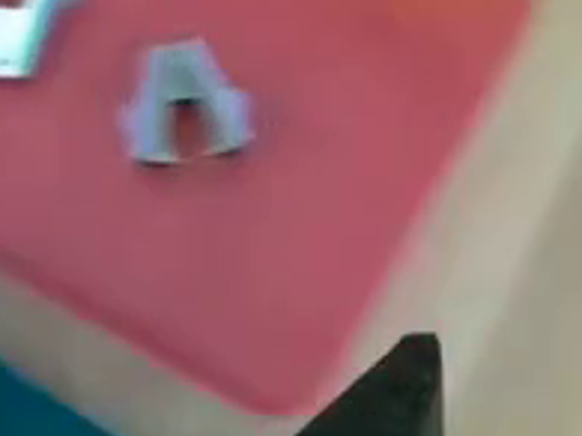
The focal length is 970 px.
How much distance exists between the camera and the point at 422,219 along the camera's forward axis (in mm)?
390

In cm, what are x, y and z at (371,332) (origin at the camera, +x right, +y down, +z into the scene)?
(3.3, 4.5, 37.9)

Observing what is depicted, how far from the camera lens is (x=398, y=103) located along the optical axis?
398mm

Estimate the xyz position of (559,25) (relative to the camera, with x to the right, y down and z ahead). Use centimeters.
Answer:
(11.8, -8.5, 41.1)

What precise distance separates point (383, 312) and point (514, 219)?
0.220ft

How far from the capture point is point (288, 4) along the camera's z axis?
1.302ft

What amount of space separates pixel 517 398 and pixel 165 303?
0.462 feet

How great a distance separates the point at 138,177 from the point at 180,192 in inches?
0.67

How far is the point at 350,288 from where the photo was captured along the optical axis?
38.3 centimetres

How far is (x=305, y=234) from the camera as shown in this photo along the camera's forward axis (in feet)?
1.274

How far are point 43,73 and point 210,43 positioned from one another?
0.217ft

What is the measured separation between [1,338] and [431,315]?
0.529 feet

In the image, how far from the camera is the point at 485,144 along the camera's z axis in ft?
1.304

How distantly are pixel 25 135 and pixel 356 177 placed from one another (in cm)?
13.0

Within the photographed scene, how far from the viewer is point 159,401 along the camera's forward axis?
0.373 meters

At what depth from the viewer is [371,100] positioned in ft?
1.305

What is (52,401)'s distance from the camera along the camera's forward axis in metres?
0.371

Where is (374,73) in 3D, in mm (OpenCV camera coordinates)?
(36, -60, 399)
